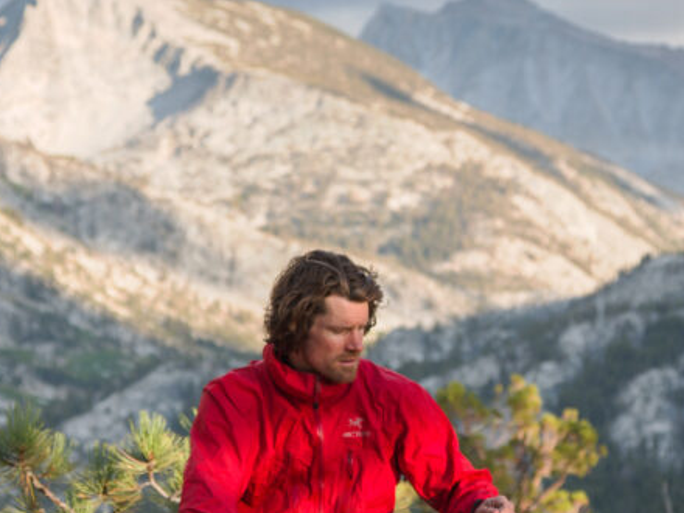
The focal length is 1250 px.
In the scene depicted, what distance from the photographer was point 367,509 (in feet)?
23.8

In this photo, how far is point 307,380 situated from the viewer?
22.7 feet

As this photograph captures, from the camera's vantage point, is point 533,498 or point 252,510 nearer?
point 252,510

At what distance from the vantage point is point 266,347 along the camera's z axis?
7.07 metres

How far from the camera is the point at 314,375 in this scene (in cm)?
694

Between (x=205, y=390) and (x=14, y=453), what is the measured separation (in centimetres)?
432

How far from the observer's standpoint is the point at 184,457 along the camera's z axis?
33.8ft

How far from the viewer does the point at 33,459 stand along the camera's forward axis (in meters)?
10.7

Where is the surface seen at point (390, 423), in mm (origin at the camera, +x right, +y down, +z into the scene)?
(285, 962, 7195)

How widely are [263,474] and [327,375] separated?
25.5 inches

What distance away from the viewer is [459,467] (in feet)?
24.3

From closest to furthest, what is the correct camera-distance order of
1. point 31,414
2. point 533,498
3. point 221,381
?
point 221,381 < point 31,414 < point 533,498

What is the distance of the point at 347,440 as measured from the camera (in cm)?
702

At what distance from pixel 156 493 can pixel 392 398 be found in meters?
4.80

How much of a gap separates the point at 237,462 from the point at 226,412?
0.90 feet

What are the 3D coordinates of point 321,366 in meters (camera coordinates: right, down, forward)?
(-0.11, 0.60, 6.84)

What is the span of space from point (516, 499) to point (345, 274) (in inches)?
474

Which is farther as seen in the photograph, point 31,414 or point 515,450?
point 515,450

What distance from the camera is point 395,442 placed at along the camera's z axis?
7.27 meters

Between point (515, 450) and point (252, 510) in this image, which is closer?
point (252, 510)

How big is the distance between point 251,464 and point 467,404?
38.8 ft

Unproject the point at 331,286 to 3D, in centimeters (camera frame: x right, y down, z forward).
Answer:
(-5, 16, 680)

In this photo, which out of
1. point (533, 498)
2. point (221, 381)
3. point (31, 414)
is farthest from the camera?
point (533, 498)
